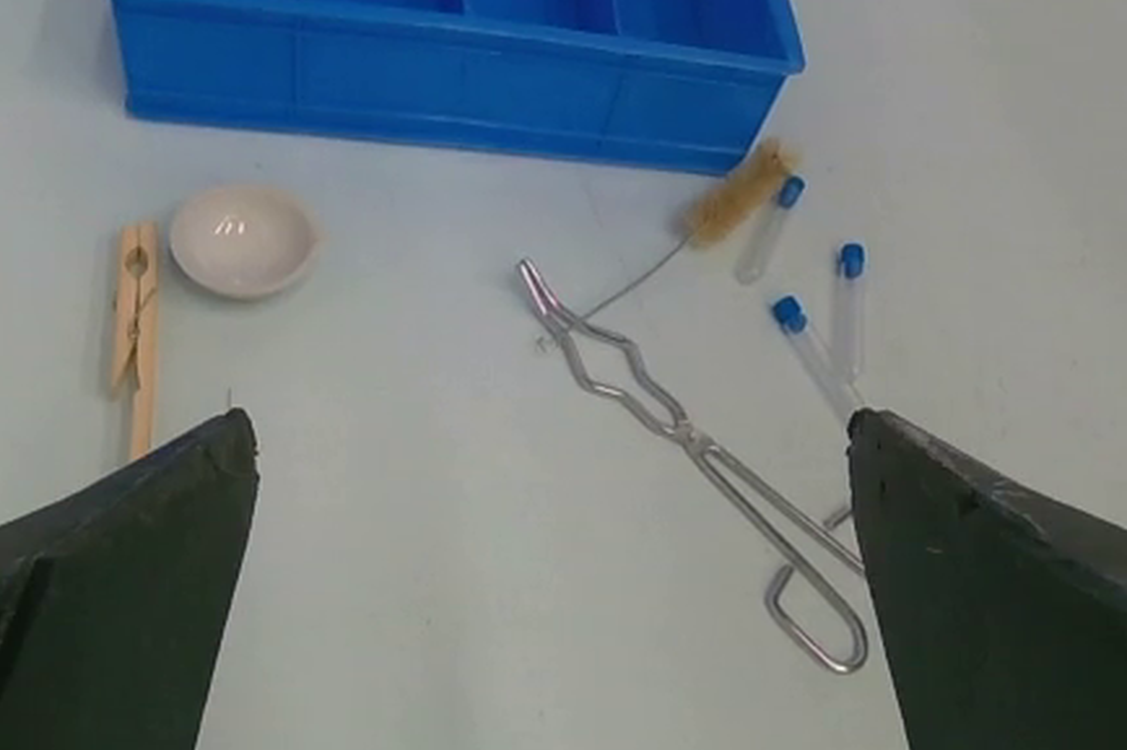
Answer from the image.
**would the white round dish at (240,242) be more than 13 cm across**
no

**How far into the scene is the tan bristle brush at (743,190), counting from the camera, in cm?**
56.7 cm

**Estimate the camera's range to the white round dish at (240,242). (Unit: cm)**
47.6 cm

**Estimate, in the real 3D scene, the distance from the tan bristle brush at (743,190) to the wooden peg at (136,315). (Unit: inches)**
12.7 in

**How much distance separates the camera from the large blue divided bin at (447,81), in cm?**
50.7 cm

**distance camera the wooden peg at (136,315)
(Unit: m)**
0.440 m

